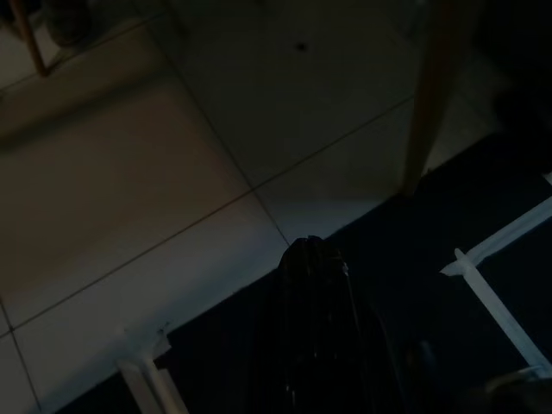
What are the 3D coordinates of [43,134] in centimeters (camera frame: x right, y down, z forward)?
(-55.0, -15.9, 82.2)

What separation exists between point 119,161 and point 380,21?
750 mm

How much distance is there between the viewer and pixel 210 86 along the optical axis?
86.1cm

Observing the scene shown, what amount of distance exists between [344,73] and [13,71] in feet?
2.694

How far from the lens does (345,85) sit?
861mm

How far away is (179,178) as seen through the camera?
789 millimetres

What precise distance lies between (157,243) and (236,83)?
1.398ft

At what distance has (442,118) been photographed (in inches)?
19.29

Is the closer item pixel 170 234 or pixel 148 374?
pixel 148 374

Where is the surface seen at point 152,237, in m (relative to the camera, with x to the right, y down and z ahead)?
(-0.268, 0.073, 0.748)

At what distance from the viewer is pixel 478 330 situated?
64.4cm

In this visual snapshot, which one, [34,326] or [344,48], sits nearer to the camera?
[34,326]

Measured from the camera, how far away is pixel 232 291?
0.697 meters

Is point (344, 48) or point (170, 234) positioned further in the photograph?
point (344, 48)

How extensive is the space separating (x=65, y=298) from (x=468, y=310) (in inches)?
30.97

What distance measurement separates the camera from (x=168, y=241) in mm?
745

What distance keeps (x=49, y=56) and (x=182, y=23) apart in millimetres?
344

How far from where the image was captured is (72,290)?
2.330 feet

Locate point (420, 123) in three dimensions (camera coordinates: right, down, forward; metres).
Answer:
(0.205, -0.115, 0.508)

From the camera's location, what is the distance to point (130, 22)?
928mm

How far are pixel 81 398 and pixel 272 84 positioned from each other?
75.8 cm
